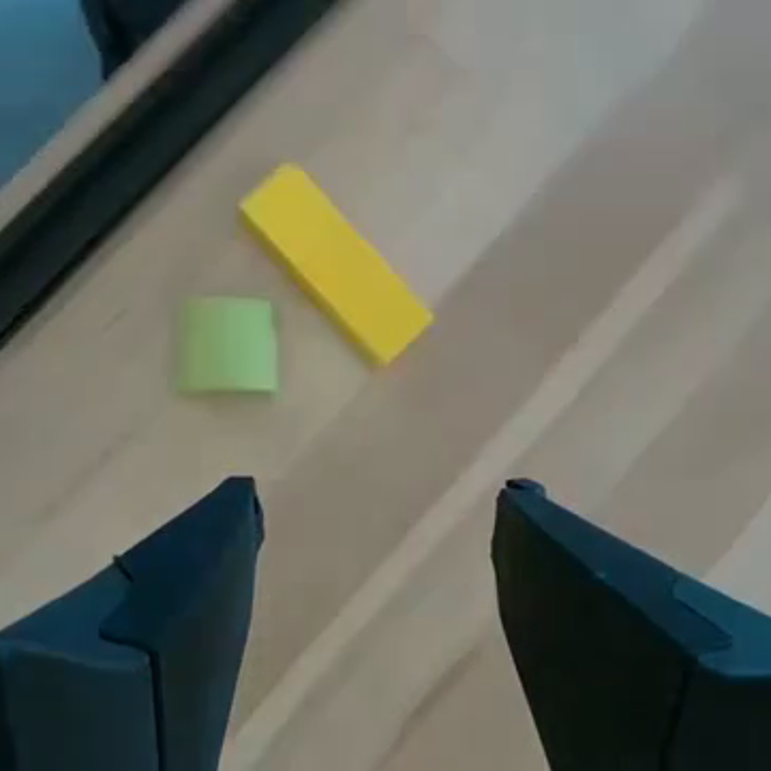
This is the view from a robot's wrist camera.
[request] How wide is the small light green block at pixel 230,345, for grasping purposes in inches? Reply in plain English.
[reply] A gripper closing on the small light green block at pixel 230,345 needs an opening of about 1.3 in.
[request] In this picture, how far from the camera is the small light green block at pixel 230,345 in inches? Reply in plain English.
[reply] From the lens, the small light green block at pixel 230,345 is about 9.1 in away.
